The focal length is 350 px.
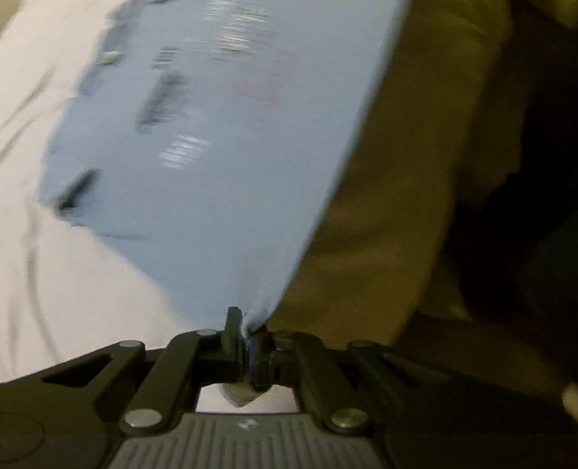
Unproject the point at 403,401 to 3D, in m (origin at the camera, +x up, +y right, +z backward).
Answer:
(-0.036, 0.026, -0.068)

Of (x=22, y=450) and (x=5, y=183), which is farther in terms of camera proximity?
(x=5, y=183)

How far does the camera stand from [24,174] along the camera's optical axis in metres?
0.42

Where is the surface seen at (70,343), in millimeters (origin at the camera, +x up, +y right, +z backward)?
(-118, -232, -314)

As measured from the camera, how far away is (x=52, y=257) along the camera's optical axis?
0.36 metres

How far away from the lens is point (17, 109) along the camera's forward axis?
0.50m

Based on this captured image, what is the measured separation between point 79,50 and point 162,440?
2.030ft

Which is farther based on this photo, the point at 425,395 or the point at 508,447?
the point at 425,395

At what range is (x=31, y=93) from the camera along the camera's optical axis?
488 millimetres

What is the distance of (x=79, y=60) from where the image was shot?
0.45 metres

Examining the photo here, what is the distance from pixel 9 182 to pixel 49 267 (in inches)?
8.72

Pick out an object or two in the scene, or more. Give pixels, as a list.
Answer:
- light blue T-shirt (234, 130)
- bed (406, 177)

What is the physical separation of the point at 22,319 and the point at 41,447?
434 millimetres

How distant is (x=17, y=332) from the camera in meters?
0.35

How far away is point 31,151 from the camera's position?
0.43 metres

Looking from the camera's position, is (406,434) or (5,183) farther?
(5,183)

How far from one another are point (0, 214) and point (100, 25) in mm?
357

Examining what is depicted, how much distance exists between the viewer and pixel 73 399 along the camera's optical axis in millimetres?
60
